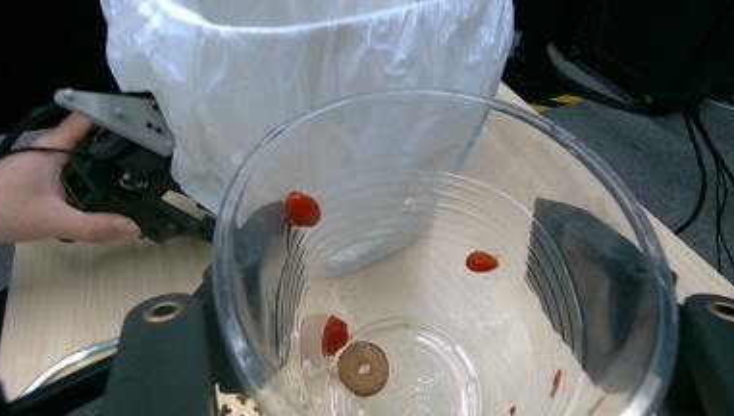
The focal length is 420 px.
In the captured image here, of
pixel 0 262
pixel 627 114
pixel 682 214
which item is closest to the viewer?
pixel 0 262

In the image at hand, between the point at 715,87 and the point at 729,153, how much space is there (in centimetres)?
29.7

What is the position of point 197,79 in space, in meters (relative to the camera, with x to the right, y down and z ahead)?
(-0.083, -0.063, 0.205)

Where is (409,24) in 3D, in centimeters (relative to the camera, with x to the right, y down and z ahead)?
(2.1, -9.0, 20.3)

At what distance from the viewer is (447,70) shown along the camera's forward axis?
220 mm

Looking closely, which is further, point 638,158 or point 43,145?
point 638,158

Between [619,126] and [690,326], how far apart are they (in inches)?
68.97

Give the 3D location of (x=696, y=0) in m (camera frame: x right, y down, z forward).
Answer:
(1.061, -0.667, 1.299)

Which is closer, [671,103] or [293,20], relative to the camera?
[293,20]

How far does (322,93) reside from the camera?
21.4cm

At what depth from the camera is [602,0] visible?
1.57 meters

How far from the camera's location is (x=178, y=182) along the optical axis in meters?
0.31

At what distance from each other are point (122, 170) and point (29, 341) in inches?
6.59

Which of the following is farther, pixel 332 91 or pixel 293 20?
pixel 293 20

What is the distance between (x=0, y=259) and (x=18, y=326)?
39.86 inches

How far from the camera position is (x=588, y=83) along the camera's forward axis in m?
1.69

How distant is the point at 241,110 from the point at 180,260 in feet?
0.76

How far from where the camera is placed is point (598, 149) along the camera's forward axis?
1.45m

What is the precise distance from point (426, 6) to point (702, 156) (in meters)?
1.68

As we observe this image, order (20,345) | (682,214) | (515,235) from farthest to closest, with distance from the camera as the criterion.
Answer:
(682,214) > (20,345) > (515,235)

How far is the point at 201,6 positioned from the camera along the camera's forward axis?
311 mm

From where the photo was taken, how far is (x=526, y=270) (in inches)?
5.36

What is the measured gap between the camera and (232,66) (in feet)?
0.65
